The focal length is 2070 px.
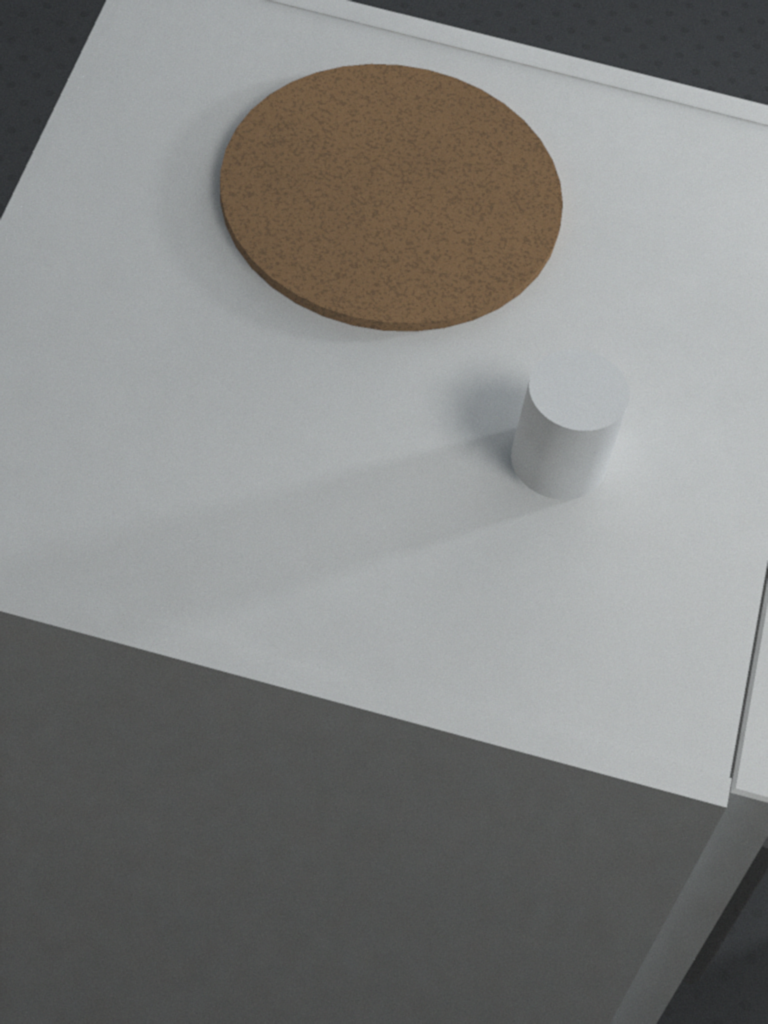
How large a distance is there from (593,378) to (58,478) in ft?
0.474

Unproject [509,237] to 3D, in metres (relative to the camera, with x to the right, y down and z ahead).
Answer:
(0.037, -0.081, 0.608)

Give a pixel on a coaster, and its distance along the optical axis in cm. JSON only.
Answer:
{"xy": [390, 197], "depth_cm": 61.2}

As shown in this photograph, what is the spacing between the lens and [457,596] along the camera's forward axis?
0.543 m

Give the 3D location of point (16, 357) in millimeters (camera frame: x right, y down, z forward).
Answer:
(-101, -43, 572)

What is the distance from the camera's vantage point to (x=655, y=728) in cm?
52.7

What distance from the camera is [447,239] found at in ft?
1.986

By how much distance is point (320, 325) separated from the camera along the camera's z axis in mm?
588

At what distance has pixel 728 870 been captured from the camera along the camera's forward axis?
21.84 inches

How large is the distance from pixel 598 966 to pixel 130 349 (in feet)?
0.746

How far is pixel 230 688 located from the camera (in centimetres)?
53.0

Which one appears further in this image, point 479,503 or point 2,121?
point 2,121

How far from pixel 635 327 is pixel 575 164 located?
0.209ft

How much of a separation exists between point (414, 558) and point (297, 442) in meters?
0.048

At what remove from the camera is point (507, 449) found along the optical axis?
0.571 m

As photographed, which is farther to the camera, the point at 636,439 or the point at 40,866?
the point at 40,866

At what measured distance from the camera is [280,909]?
638mm
